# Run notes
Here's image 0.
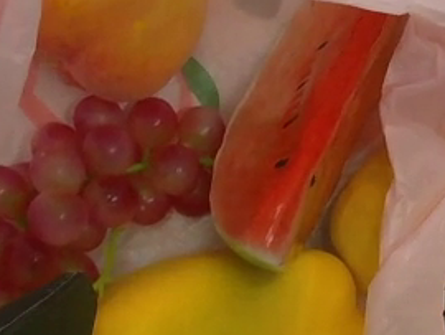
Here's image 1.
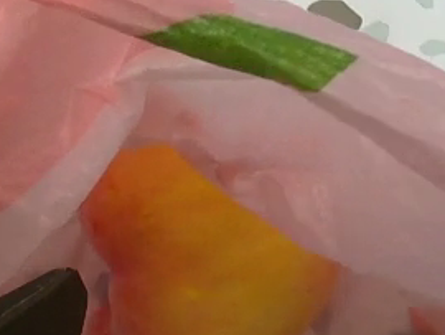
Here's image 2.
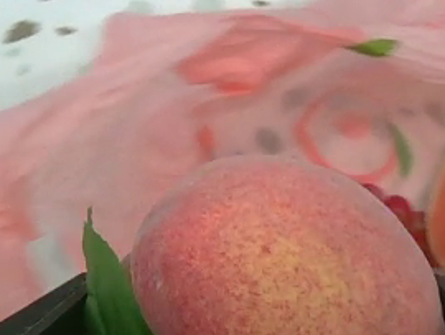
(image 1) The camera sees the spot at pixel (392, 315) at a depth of 0.225 m.
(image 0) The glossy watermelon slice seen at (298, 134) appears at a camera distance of 0.184 m.
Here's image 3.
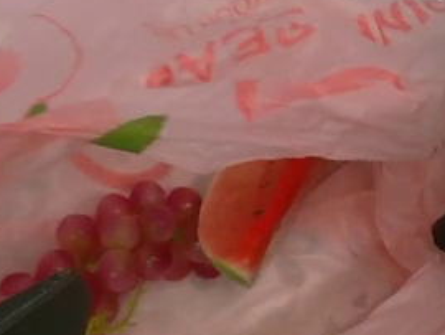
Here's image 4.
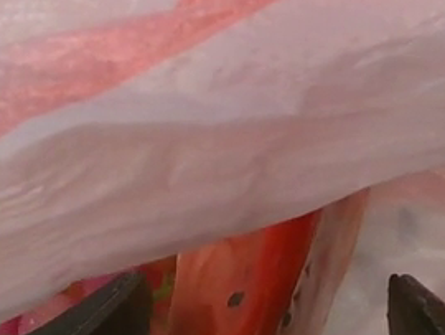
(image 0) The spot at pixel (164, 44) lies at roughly 0.215 m from the camera.
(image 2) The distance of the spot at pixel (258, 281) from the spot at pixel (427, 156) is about 0.313 m.
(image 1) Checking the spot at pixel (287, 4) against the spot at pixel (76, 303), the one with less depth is the spot at pixel (76, 303).
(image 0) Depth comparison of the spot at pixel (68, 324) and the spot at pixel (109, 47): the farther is the spot at pixel (109, 47).
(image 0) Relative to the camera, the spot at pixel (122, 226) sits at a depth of 0.226 m.
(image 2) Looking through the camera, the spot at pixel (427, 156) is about 0.391 m away.
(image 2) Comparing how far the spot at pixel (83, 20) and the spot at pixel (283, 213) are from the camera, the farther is the spot at pixel (83, 20).
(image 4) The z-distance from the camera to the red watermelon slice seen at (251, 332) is 0.111 m.
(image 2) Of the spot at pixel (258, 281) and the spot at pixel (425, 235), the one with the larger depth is the spot at pixel (425, 235).
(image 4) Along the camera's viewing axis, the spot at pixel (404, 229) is 0.192 m out.
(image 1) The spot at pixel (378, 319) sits 0.225 m from the camera.
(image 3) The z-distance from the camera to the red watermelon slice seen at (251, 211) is 0.282 m.
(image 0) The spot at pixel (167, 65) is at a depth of 0.223 m.
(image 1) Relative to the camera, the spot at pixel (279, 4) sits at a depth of 0.218 m.
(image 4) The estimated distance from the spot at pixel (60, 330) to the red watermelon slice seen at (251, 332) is 0.032 m.
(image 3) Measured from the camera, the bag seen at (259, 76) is 0.224 m away.
